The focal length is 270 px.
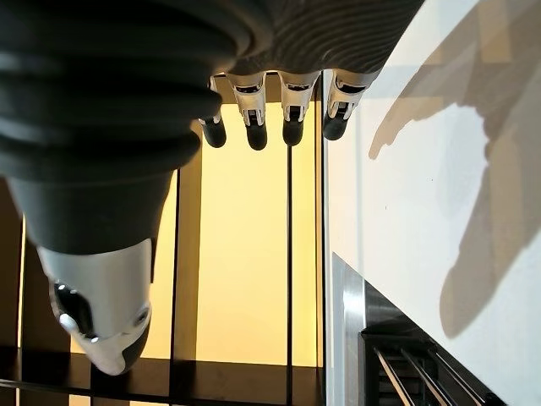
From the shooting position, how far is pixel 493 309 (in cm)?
9.5

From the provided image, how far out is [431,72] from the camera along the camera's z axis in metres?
0.133

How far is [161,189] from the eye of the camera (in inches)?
2.44

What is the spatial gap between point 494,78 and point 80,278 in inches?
5.51

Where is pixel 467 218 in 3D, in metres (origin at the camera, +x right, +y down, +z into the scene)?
(0.084, 0.001, 0.108)

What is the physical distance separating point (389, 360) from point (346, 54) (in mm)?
399

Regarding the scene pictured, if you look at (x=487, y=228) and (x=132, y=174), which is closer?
(x=132, y=174)

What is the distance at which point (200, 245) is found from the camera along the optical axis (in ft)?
2.538

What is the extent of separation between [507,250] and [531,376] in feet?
0.127

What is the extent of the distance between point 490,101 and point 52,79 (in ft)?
0.417

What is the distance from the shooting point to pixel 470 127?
0.105 metres

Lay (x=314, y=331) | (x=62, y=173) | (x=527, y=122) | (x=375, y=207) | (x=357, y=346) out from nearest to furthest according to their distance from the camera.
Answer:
1. (x=62, y=173)
2. (x=527, y=122)
3. (x=375, y=207)
4. (x=357, y=346)
5. (x=314, y=331)

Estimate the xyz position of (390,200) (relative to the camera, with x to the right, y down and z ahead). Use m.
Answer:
(0.095, -0.011, 0.191)

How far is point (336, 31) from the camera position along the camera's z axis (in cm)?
7.2

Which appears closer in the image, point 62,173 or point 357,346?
point 62,173

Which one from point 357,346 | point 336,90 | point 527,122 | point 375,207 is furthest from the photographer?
point 357,346

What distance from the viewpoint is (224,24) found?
0.174ft

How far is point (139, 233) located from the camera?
0.203ft

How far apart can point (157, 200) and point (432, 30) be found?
15.6 cm

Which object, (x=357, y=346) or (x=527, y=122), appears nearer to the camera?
(x=527, y=122)

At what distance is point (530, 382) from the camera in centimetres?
8.0

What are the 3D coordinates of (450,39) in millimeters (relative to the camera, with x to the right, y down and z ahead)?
(84, -77, 117)
